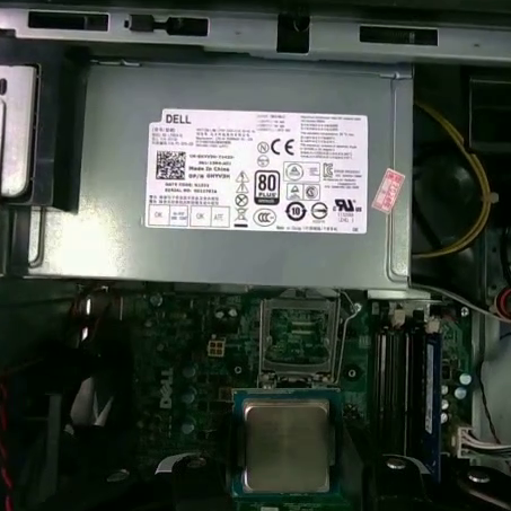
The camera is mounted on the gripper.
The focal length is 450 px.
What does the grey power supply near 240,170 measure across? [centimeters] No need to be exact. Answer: 8 cm
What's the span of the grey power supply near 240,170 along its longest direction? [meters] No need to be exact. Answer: 0.12 m
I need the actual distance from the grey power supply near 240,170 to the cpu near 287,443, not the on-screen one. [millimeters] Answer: 96 mm
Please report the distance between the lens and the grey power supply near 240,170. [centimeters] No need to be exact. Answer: 16 cm
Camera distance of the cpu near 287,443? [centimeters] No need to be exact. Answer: 15 cm
